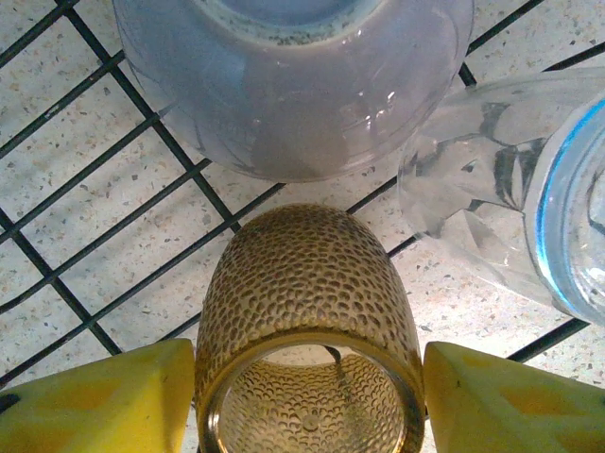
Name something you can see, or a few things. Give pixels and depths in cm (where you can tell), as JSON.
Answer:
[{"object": "clear cup", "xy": [492, 189]}, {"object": "small brown dimpled cup", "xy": [307, 302], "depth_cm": 8.0}, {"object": "overturned cream bowl", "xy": [294, 85], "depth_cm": 8.3}, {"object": "rack wires", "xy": [96, 163]}]

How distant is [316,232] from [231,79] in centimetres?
4.6

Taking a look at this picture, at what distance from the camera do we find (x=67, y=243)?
7.10 inches

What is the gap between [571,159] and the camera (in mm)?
71

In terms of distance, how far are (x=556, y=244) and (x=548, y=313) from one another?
0.14m

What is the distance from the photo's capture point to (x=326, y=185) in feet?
0.56

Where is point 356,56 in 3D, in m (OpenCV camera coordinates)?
(0.012, -0.037, 0.080)

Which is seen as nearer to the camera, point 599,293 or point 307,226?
point 599,293

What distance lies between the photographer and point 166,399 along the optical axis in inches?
3.04

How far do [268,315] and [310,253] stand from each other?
2.2cm

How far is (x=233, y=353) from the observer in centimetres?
7.8

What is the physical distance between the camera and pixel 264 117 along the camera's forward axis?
0.09 m

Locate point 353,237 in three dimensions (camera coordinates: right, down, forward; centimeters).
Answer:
(1.5, 0.3, 10.6)

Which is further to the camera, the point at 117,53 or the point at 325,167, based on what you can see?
the point at 117,53

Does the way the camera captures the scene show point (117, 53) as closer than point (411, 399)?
No

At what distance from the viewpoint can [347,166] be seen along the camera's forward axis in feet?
0.36

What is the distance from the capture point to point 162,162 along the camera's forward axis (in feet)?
0.56

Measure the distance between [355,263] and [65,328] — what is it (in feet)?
0.56
